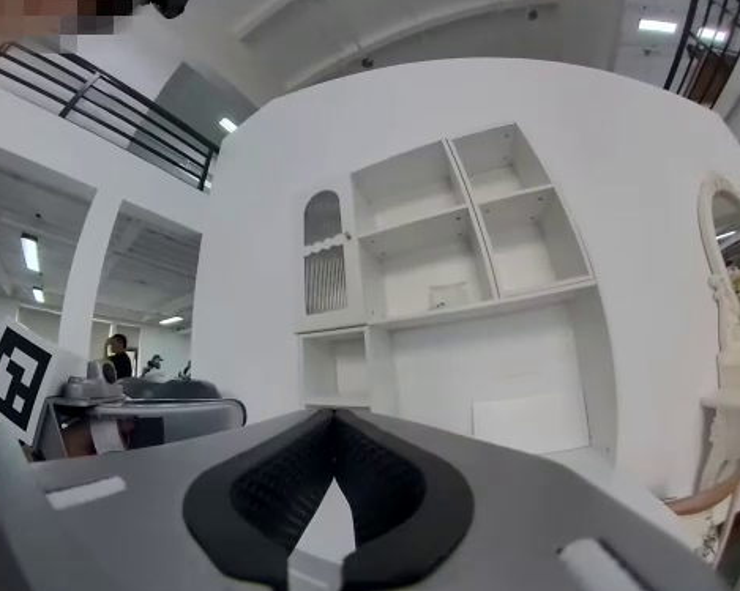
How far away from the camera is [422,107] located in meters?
1.150

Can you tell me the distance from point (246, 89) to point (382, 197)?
10.446ft

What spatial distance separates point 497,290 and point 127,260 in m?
3.751

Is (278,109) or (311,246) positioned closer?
(311,246)

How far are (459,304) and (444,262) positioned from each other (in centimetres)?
32.4

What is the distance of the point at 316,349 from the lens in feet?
3.030

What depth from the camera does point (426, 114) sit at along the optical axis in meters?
1.128

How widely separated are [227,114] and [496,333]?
4096 mm

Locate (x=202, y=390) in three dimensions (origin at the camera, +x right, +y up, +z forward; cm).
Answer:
(-81.0, -48.2, 96.4)

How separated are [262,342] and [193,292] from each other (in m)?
3.469

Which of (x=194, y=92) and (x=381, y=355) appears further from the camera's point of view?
(x=194, y=92)

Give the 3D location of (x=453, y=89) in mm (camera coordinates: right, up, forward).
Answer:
(529, 1195, 1106)

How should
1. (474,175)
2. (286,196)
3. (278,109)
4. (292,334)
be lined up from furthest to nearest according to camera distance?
(278,109)
(286,196)
(292,334)
(474,175)

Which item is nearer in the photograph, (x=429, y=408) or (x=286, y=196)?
(x=429, y=408)

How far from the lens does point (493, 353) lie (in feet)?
2.692

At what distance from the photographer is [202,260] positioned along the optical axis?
5.555 feet

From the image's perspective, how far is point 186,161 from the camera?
6.340 ft

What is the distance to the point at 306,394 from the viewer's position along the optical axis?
2.682ft

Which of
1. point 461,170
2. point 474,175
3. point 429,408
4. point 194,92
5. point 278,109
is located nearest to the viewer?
point 461,170

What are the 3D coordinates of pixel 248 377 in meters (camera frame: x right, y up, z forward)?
(-0.690, -0.485, 1.230)

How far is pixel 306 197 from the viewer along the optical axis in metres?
0.978

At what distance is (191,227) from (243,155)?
2.726ft

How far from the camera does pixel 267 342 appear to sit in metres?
1.219
